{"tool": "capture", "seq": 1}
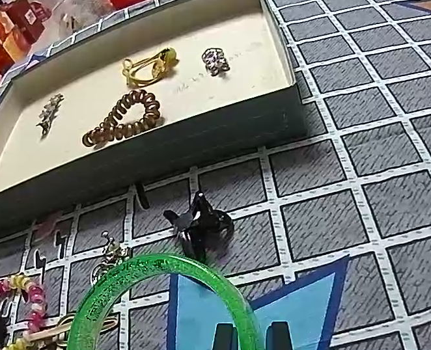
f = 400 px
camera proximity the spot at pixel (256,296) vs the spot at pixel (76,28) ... The spot at pixel (256,296)
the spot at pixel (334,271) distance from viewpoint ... 0.17 m
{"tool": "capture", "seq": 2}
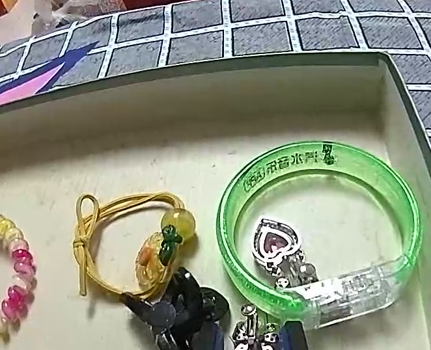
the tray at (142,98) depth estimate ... 0.19 m
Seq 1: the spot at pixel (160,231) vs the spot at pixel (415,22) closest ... The spot at pixel (160,231)
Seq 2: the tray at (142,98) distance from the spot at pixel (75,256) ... 0.08 m
